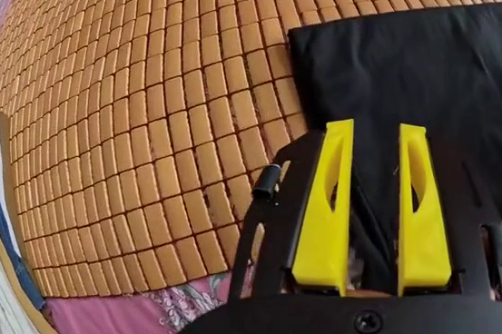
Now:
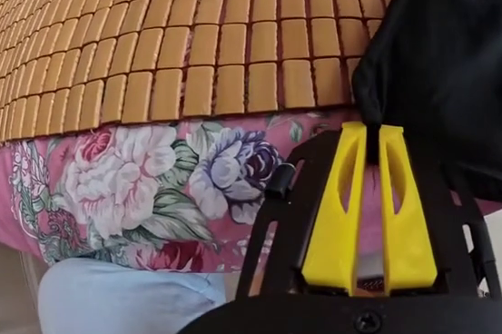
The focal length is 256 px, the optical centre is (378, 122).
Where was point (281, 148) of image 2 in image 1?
hidden
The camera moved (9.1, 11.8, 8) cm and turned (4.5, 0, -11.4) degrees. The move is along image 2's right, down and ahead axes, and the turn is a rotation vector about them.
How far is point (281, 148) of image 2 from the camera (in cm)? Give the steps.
Same point in image 1: hidden, so can't triangulate
Estimated depth ≈ 17.0 cm
